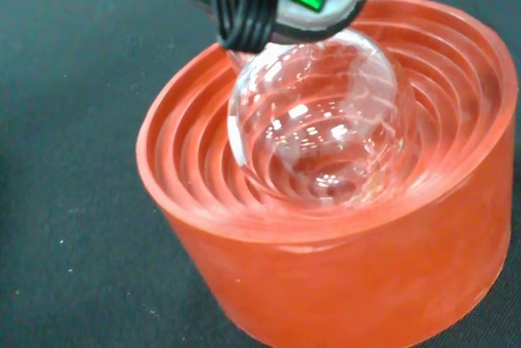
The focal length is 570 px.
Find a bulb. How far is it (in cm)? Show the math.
Position in the image: (320, 114)
Endpoints: (228, 118), (393, 118)
Size in pixels = 393 - 228 = 165 px
Actual size ≈ 4.1 cm
Depth = focal length * actual size / size in pixels = 570 * 4.1 / 165 = 14.2 cm
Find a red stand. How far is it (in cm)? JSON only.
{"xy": [356, 283], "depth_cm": 12.2}
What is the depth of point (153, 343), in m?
0.17
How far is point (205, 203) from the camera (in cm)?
13.9
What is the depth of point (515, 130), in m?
0.19
